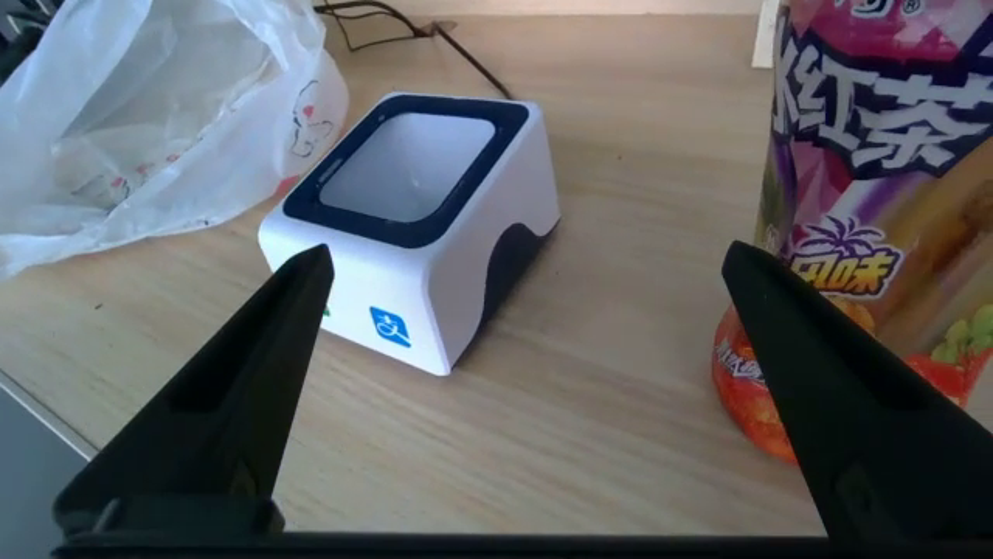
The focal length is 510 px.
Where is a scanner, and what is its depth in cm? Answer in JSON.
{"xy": [411, 225], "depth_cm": 18.9}
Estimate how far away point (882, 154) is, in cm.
9.0
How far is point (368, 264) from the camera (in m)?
0.186
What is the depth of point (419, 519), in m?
0.170
